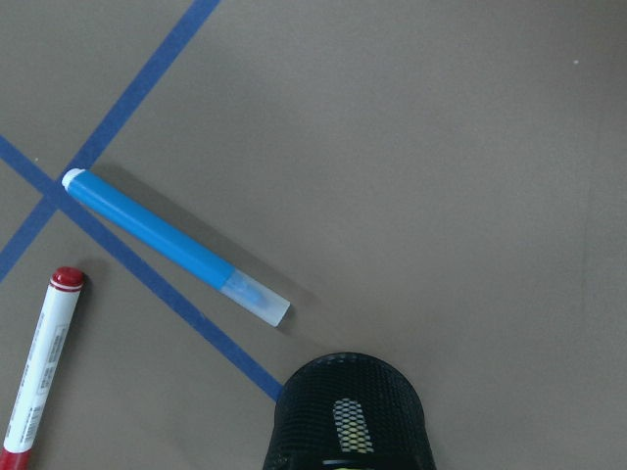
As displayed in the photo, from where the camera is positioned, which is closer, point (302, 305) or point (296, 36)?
point (296, 36)

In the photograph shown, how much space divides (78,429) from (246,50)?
9.29 inches

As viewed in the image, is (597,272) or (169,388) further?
(169,388)

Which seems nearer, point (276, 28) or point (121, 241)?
point (276, 28)

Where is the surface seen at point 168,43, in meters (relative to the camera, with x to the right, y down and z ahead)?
(-0.074, -0.096, 0.228)

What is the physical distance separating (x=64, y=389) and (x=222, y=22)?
22.4 centimetres

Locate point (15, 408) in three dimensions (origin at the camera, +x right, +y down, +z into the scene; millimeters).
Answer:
(-169, 99, 254)

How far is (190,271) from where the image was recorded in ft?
0.77

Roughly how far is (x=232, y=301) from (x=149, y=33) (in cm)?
14.4

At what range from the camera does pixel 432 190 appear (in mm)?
229

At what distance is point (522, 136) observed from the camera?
8.72 inches

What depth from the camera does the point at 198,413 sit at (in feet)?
0.85

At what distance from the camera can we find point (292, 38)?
8.77 inches

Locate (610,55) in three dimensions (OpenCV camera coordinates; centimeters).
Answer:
(14.1, -8.4, 21.3)

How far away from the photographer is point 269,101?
22.8 centimetres

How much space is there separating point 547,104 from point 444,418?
0.563ft

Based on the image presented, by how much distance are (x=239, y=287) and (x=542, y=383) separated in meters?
0.17

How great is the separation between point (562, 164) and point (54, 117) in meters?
0.26

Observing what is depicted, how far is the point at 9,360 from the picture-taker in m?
0.26

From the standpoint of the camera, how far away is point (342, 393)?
0.719 feet

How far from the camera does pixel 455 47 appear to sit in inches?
8.57
